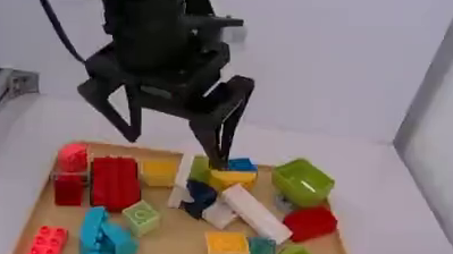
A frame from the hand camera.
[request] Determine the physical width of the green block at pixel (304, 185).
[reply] 2.9 inches
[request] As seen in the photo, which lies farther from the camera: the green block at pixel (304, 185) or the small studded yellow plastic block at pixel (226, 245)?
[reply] the green block
